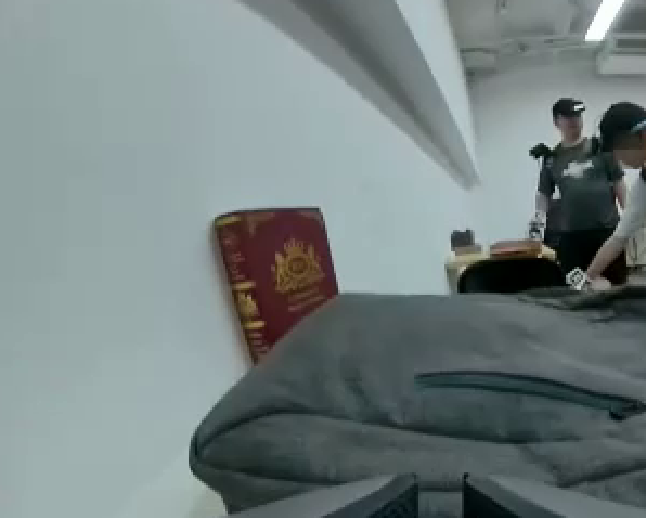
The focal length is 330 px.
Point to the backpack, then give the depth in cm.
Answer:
[558,393], 14.6 cm

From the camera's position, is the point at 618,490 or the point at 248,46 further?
the point at 248,46

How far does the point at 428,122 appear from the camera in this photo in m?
1.613

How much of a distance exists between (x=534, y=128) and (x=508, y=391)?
4.610 m

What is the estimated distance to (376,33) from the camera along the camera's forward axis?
0.845m

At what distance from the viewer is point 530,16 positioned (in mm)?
2643

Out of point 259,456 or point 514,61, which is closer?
point 259,456

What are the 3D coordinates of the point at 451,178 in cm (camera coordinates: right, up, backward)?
(103.2, 70.4, -260.6)

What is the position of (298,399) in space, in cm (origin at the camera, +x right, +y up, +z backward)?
(-1.4, -6.5, -15.1)

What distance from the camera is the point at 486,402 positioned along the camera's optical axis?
0.145 meters

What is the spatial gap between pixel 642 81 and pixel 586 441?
5314mm

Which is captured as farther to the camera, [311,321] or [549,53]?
[549,53]

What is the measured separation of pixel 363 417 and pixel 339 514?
7.3 centimetres

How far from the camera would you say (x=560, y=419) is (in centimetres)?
13.3

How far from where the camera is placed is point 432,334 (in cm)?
20.5

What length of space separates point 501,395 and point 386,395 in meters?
0.064

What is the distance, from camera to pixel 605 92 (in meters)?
3.062

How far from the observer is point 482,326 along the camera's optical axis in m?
0.220
